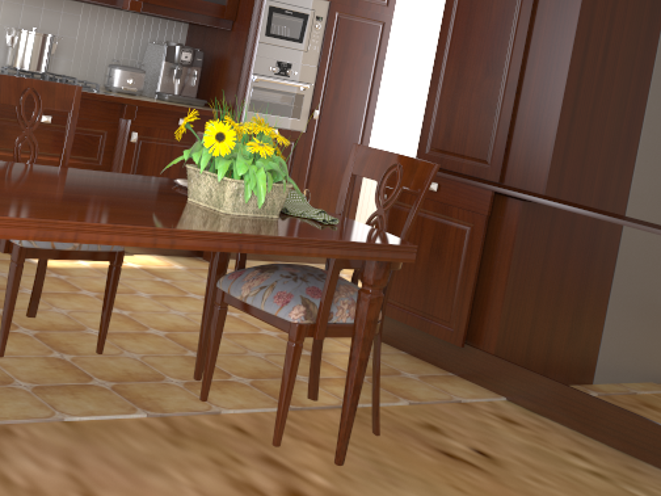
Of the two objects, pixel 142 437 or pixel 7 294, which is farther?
pixel 142 437

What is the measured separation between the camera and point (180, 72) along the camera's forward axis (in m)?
6.18

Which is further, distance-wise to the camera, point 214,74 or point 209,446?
point 214,74

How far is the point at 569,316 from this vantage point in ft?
16.6

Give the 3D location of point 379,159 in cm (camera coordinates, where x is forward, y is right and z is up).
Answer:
(328, 14, 25)

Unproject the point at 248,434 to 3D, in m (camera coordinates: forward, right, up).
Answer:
(3.66, -0.25, -0.56)

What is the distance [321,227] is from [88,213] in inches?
26.3

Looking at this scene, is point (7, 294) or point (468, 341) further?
point (468, 341)

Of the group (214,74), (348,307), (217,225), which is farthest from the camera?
(214,74)

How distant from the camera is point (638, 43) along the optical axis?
4.96 m

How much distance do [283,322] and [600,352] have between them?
266 centimetres

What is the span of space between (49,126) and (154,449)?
266 cm

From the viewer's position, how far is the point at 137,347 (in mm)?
4337

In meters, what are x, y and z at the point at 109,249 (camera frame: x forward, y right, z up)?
(3.32, -0.63, -0.01)

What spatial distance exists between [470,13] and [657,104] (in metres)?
0.91

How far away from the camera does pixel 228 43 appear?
20.7ft

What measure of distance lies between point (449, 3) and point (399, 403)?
1872 mm

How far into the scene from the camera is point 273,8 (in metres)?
6.29

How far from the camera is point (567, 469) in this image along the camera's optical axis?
4.00 metres

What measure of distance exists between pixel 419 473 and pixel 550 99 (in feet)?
5.95

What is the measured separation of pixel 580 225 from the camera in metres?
4.98

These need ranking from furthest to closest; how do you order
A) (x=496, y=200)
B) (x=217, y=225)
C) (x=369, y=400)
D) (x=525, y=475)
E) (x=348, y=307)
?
(x=496, y=200) > (x=369, y=400) > (x=525, y=475) > (x=348, y=307) > (x=217, y=225)

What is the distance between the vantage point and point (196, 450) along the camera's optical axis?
3.42 metres
